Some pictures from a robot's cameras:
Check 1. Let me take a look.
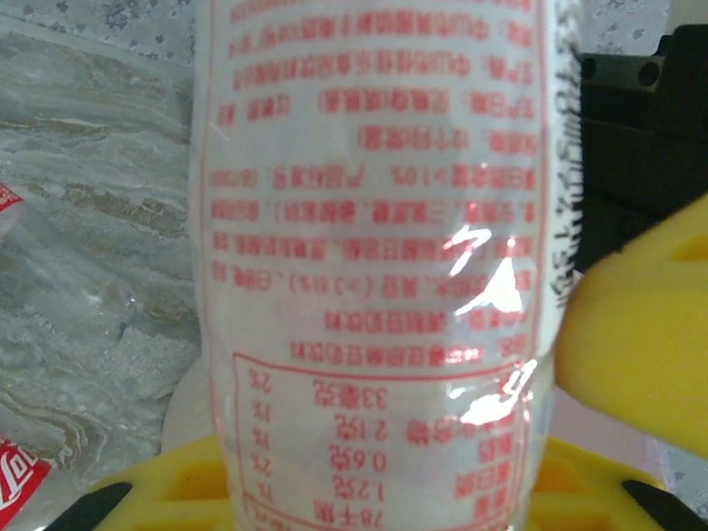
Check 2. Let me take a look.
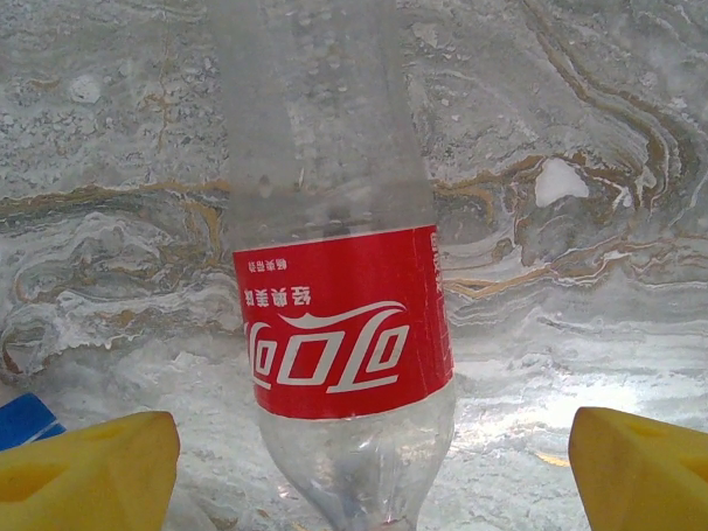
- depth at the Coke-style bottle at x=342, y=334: 114 millimetres.
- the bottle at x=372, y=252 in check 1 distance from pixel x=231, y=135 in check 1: 27 millimetres.
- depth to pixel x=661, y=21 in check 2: 172 millimetres.
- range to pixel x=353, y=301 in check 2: 113 millimetres.
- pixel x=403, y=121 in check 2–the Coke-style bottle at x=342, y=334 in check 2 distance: 94 millimetres.
